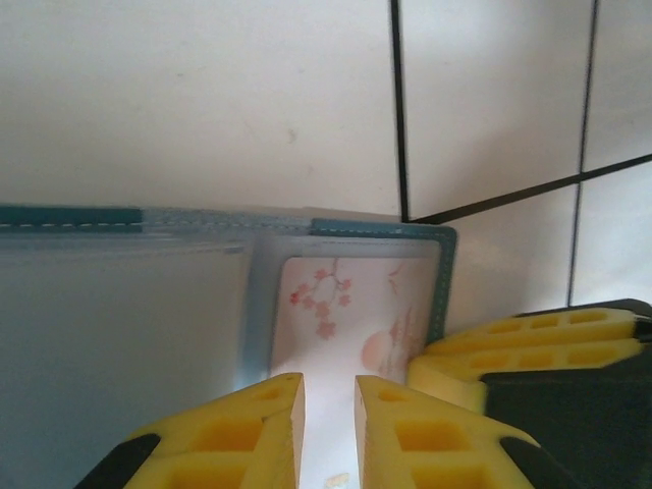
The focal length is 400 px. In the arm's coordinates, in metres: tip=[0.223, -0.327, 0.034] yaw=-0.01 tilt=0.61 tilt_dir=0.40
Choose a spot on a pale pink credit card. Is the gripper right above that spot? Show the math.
Pale pink credit card: pixel (354, 315)
Spot straight below the gripper: (286, 355)
Offset right in the image ≈ 0.023 m
Offset up in the image ≈ 0.007 m
Image right, in the arm's axes = (cos(yaw), sin(yaw)) = (cos(-0.01), sin(-0.01)) = (1.000, -0.010)
Image up, in the arm's axes = (-sin(yaw), cos(yaw)) = (0.010, 1.000)
Move = offset right × image right + offset up × image up = 0.023 × (1.000, -0.010) + 0.007 × (0.010, 1.000) = (0.023, 0.007) m
Target = tip + move = (0.223, -0.327) + (0.023, 0.007) = (0.246, -0.320) m
Distance to move = √(0.023² + 0.007²) = 0.024 m
Lined up (within 0.02 m)? 0.024 ≥ 0.02, so no
